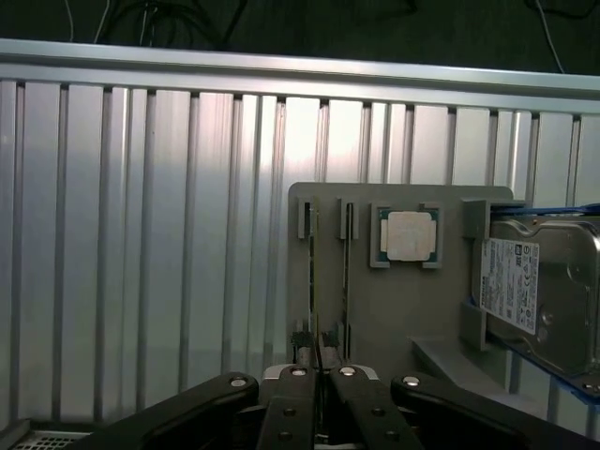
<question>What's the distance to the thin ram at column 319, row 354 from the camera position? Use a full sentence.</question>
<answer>From where the picture was taken, the thin ram at column 319, row 354 is about 12.8 cm away.</answer>
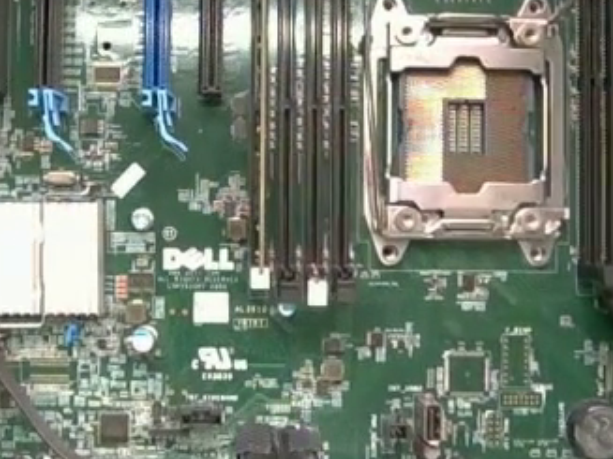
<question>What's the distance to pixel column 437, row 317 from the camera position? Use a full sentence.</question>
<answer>From where the picture was taken, pixel column 437, row 317 is about 28.5 cm away.</answer>
